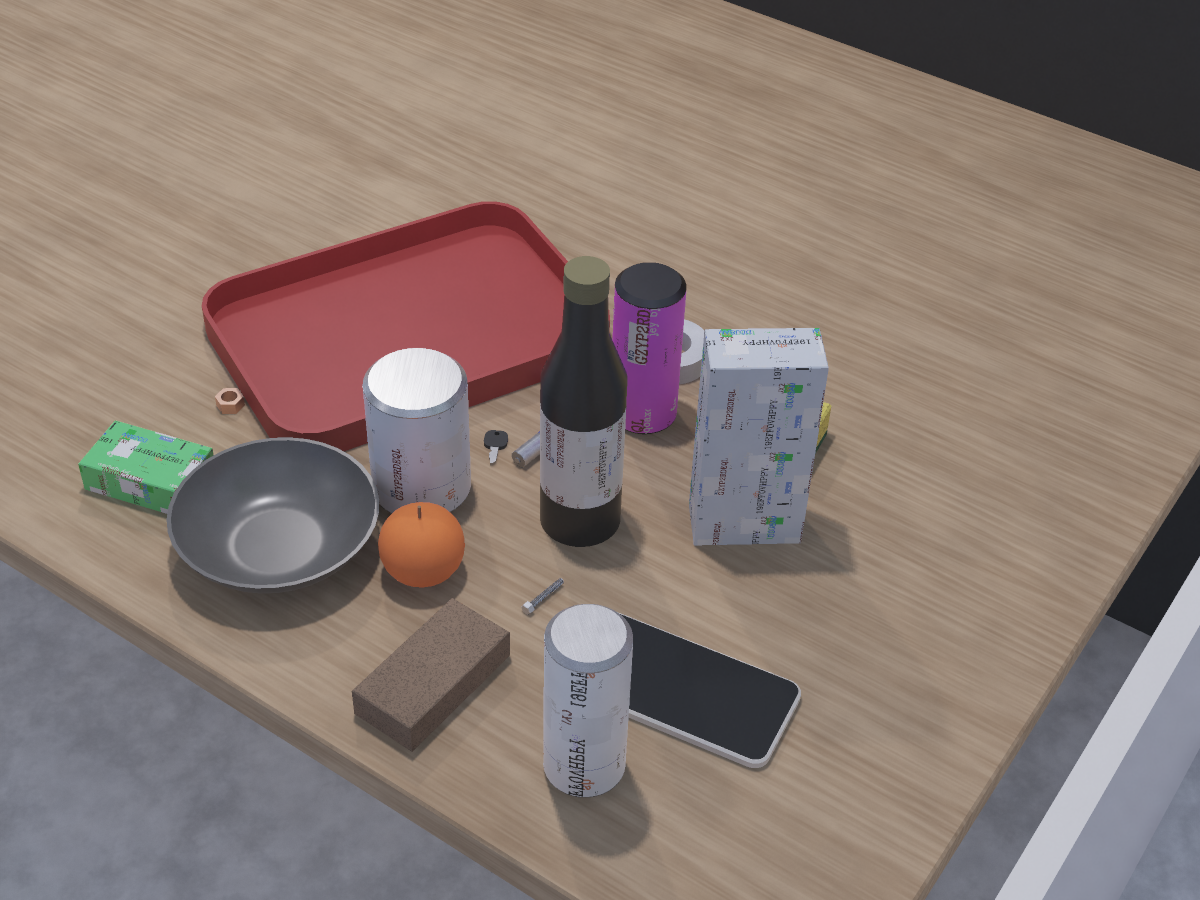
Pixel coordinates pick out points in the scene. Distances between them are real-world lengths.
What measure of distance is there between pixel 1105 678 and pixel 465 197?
3.073ft

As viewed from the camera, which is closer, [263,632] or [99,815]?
[263,632]

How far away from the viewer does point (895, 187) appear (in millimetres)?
1586

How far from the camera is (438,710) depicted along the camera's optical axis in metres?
1.116

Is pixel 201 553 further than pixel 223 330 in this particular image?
No

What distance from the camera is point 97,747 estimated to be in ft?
6.035

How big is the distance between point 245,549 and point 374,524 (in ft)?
0.330

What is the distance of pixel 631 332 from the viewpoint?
126.3 centimetres

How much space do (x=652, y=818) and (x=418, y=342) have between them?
1.609 ft

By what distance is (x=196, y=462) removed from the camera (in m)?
1.260

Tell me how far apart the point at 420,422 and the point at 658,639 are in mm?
223

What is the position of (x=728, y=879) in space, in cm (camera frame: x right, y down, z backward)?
(7.9, 26.4, -105.0)

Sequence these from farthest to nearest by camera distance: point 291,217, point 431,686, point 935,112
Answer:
point 935,112
point 291,217
point 431,686

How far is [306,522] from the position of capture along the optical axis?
125.2 centimetres

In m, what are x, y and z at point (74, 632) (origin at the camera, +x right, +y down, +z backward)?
(-0.600, 0.208, -1.953)

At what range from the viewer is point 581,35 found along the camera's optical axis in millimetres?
1767

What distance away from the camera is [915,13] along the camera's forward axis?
1.699 meters
